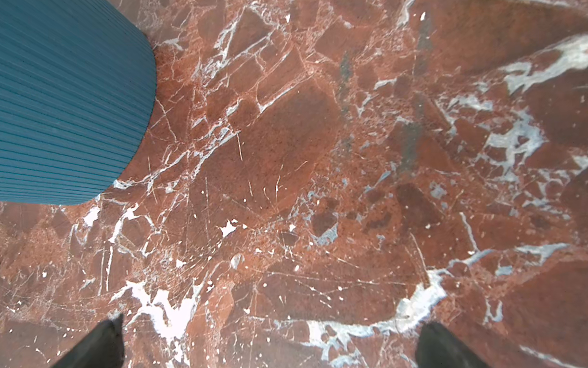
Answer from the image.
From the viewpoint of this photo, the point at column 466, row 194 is 19.3cm away.
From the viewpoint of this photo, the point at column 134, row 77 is 27.1cm away.
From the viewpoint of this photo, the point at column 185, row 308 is 24.8cm away.
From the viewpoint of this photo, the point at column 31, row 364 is 29.8cm away.
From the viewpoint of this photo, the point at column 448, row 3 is 21.3cm away.
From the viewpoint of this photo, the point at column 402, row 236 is 20.2cm away.
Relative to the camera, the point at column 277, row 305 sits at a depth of 22.3cm.
